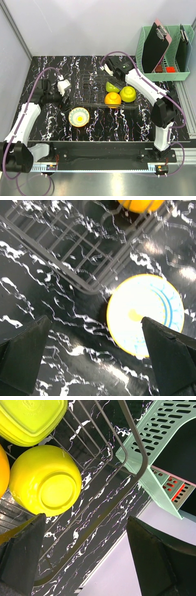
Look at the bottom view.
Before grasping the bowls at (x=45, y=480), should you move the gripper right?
No.
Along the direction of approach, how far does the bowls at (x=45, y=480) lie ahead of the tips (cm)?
7.0
